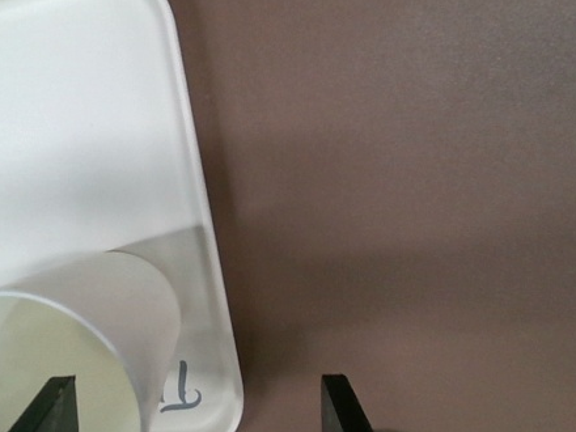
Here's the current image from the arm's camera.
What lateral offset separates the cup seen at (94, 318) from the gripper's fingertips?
left 30mm
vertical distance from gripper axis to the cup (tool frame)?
up 28mm
